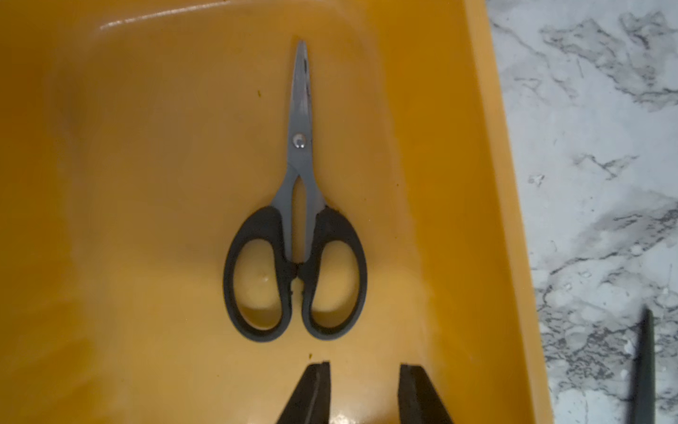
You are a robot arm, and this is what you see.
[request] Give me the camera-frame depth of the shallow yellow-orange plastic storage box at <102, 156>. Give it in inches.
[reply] 5.5
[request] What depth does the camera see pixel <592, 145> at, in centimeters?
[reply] 14.3
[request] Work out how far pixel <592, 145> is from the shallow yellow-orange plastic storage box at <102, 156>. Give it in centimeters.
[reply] 22.1
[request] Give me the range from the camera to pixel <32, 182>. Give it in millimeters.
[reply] 126
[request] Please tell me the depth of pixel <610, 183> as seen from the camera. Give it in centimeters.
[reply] 14.4
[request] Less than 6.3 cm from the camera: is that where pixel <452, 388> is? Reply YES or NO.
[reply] NO
